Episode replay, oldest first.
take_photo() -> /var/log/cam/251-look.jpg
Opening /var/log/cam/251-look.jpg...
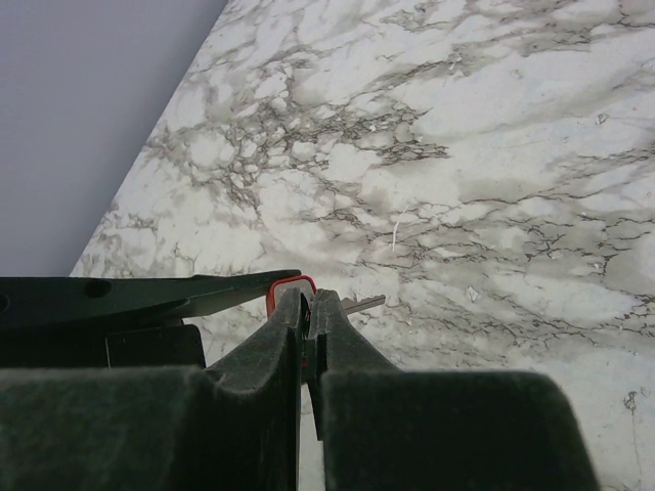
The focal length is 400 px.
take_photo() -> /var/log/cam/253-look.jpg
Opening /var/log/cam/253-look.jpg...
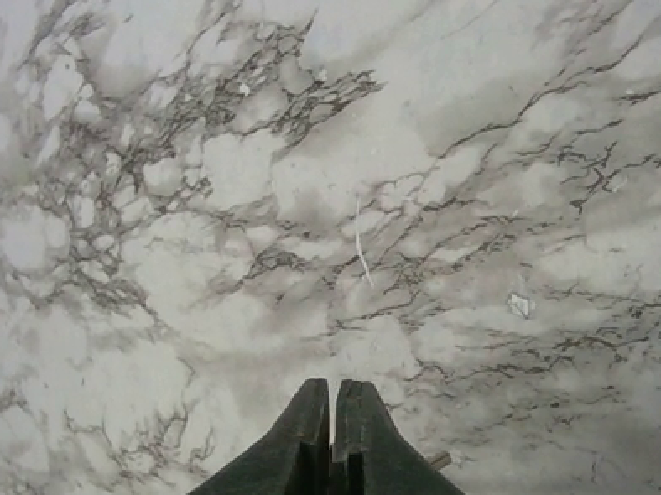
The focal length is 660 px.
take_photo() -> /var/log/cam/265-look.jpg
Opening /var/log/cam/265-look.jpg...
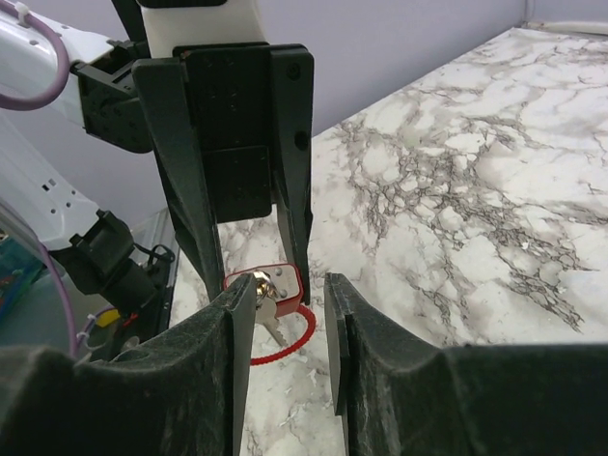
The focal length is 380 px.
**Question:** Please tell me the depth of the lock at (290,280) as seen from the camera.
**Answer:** 0.169 m

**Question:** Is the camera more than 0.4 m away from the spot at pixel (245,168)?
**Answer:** no

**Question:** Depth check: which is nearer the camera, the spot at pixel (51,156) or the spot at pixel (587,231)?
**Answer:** the spot at pixel (587,231)

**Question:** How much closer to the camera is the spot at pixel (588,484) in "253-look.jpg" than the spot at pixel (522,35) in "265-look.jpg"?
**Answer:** 0.423 m

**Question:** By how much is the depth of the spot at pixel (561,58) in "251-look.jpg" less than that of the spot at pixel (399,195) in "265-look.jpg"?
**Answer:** 0.175 m

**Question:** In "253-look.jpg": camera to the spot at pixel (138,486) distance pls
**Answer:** 0.414 m

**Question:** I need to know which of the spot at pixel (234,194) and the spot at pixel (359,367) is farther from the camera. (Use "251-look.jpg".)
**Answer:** the spot at pixel (234,194)

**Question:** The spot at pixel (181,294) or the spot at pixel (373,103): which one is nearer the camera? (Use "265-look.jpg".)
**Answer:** the spot at pixel (181,294)

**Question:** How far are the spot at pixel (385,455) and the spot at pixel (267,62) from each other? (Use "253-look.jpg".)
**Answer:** 0.284 m

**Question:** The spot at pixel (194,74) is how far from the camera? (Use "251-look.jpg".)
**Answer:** 0.671 m

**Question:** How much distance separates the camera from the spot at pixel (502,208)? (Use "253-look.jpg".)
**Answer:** 0.255 m

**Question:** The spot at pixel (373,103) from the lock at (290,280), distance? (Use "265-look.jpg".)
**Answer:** 0.620 m

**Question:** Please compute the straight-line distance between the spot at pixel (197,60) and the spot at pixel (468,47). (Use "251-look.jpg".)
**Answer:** 0.509 m

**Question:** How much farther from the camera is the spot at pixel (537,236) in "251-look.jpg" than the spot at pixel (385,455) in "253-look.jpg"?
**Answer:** 0.163 m

